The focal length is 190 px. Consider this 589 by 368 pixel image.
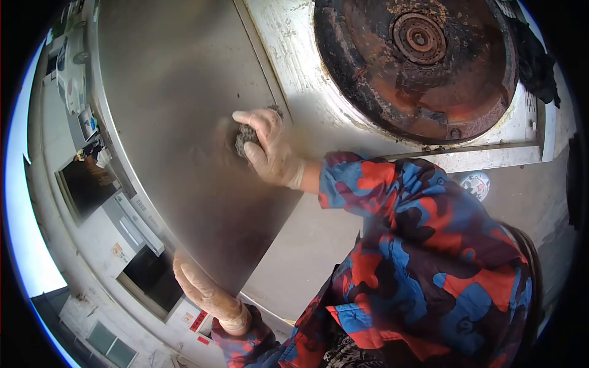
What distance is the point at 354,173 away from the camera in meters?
0.285

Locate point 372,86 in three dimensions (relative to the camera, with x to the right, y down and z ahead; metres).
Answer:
(0.125, -0.154, 0.252)

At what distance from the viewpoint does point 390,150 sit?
36.8 centimetres

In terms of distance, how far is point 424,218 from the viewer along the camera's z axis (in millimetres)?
188

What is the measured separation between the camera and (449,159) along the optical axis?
0.926ft

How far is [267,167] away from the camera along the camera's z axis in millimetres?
262

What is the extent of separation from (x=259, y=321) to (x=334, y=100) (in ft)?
1.536

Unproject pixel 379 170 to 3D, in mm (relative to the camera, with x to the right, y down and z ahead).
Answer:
(132, -20, 268)

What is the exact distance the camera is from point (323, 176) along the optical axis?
0.288m

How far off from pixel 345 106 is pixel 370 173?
169 millimetres

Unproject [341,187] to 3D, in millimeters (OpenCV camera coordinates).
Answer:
(74, 7, 288)

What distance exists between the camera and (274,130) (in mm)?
258

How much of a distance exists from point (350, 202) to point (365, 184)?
0.037 metres

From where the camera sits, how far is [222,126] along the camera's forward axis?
25.3 centimetres

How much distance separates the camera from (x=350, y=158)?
1.021 ft
